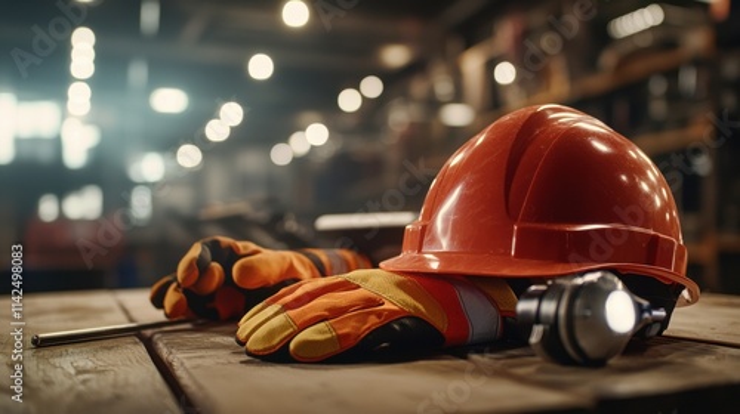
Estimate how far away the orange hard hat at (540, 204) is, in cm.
80.8
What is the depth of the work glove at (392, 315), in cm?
77.3
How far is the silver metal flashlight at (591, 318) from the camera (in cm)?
70.6
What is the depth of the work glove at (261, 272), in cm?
94.6
